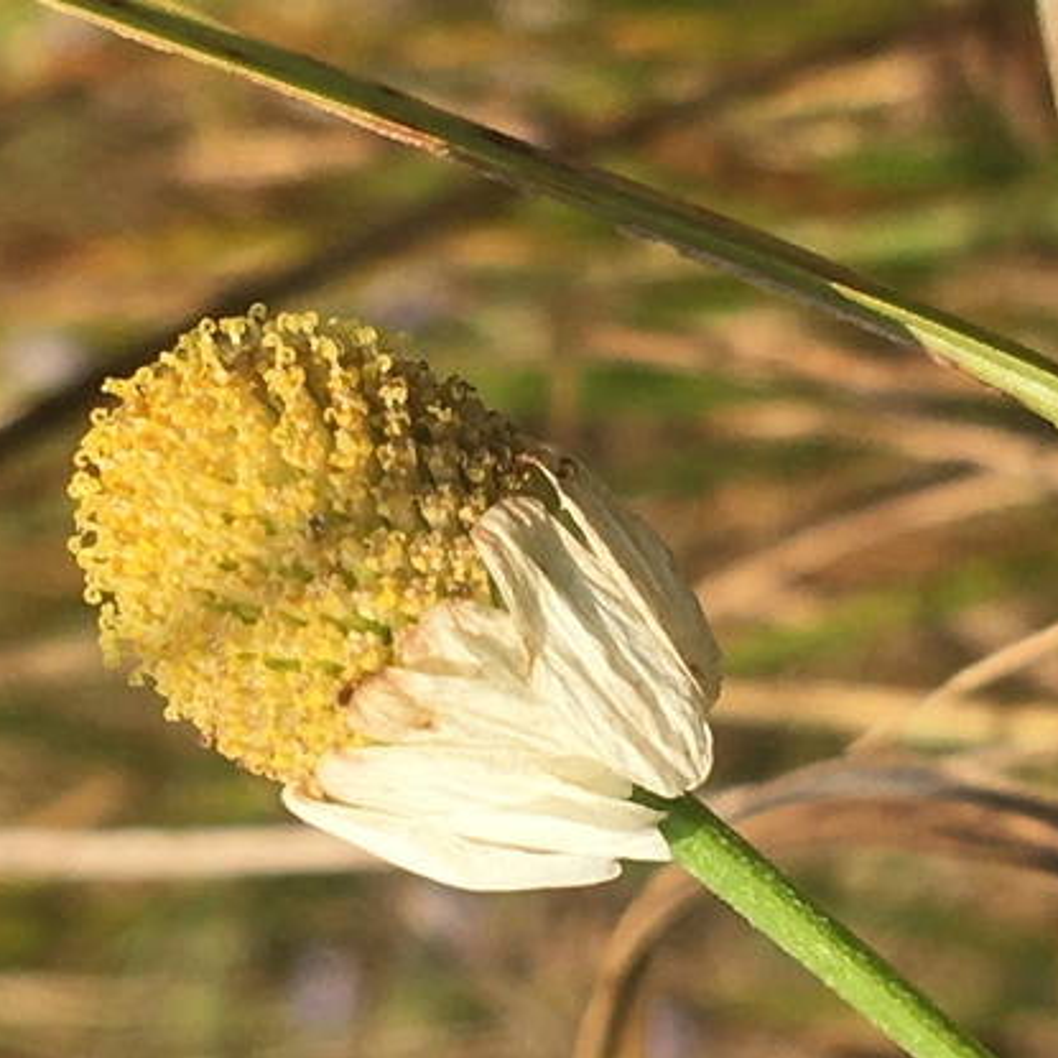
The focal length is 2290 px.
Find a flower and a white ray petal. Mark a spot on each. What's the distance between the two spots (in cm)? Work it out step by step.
Flower: pixel (396, 605), depth ≈ 5.2 cm
White ray petal: pixel (500, 799), depth ≈ 5.3 cm
Gap across the image ≈ 0.5 cm
Depth gap = 5.3 − 5.2 = 0.1 cm
Straight-line distance = √(gap across the image² + depth gap²) = √(0.5² + 0.1²) = 0.5 cm
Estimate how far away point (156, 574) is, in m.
0.053
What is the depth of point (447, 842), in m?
0.054
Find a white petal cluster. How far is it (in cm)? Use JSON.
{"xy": [531, 710], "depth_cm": 5.3}
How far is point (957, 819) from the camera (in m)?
0.068
